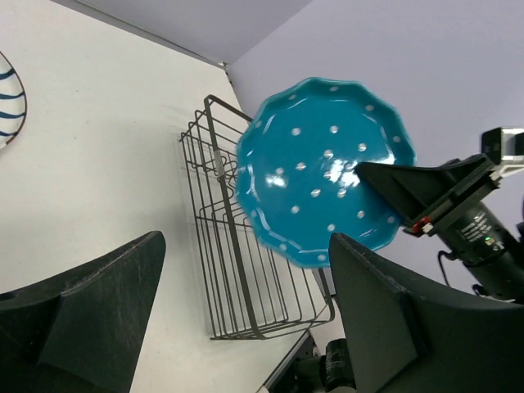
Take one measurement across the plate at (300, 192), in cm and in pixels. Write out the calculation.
True size: about 19.0 cm
Edges: (241, 207), (407, 136)
Size in pixels = sqrt((407 - 241)^2 + (207 - 136)^2) = 181 px
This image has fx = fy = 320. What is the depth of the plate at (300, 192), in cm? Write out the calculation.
Distance from the camera = focal length * true size / size in pixels = 320 * 19.0 / 181 = 33.6 cm
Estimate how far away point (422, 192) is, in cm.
32.6
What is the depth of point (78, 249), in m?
0.378
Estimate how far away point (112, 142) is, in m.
0.482
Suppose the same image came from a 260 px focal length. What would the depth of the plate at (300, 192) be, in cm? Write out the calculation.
Distance from the camera = focal length * true size / size in pixels = 260 * 19.0 / 181 = 27.3 cm
